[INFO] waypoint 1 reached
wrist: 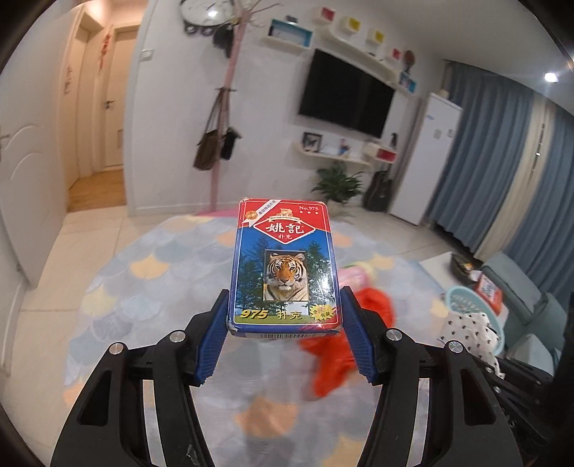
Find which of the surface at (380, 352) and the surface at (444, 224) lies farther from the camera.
the surface at (444, 224)
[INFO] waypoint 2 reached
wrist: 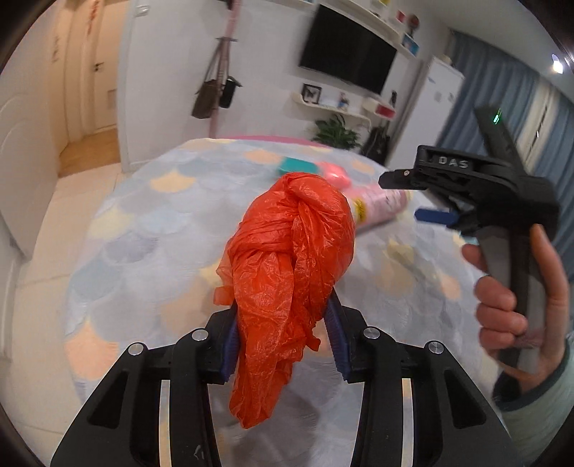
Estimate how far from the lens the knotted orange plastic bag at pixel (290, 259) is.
roughly 0.10 metres
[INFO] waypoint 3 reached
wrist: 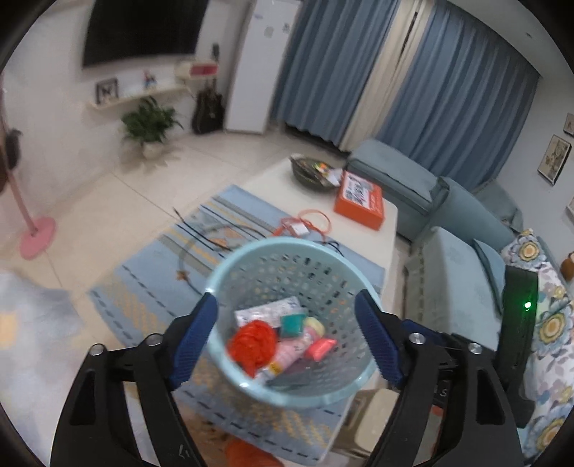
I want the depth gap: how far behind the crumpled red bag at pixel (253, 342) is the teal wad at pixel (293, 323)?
roughly 0.06 metres
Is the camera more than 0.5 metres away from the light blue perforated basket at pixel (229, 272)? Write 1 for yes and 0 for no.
0
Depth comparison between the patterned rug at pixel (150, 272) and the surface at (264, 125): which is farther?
the surface at (264, 125)
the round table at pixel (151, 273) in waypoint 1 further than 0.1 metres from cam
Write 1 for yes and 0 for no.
1
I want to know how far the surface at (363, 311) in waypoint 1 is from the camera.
roughly 0.09 metres
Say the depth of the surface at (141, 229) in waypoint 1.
roughly 1.41 metres
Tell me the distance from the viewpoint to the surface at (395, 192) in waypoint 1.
roughly 2.57 metres
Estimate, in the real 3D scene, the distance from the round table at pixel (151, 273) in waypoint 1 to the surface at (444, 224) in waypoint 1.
roughly 3.23 metres
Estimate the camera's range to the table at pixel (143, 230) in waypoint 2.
roughly 0.19 metres
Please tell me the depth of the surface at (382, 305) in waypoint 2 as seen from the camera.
roughly 0.20 metres
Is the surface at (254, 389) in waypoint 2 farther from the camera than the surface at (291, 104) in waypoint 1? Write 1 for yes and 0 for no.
0
